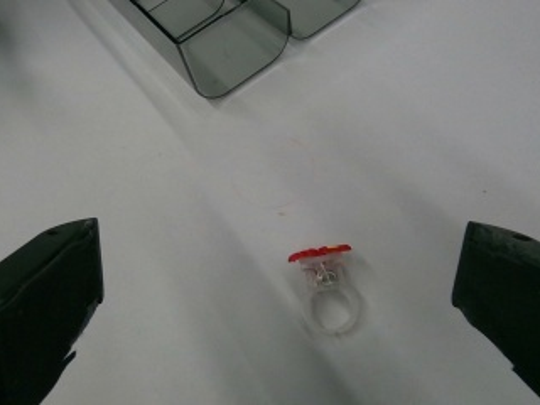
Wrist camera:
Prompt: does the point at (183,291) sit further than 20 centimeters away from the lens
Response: No

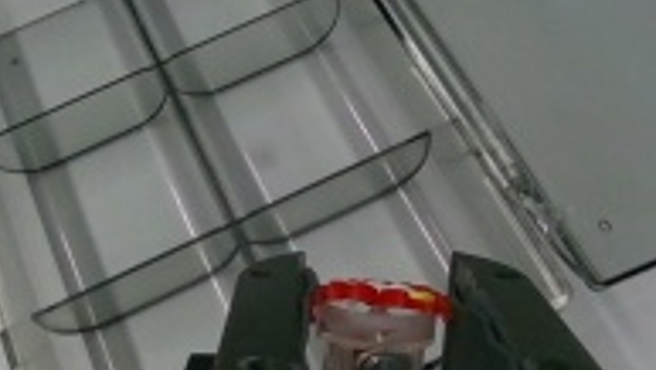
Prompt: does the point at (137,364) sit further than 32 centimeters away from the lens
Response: No

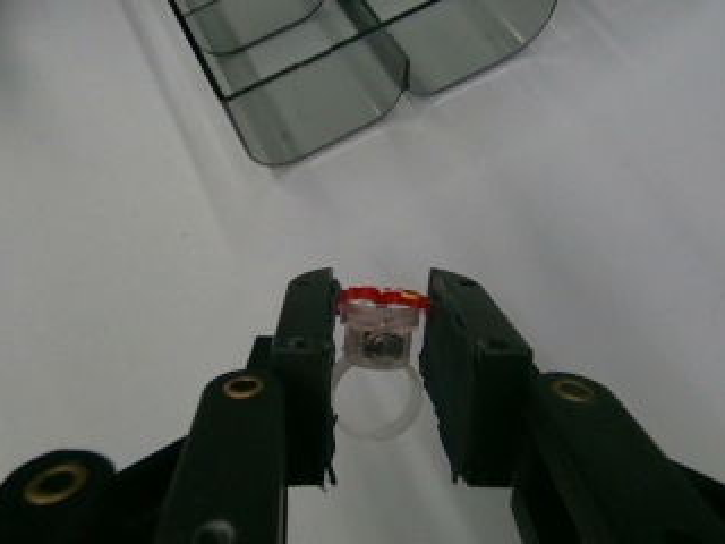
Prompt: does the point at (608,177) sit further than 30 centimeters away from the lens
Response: No

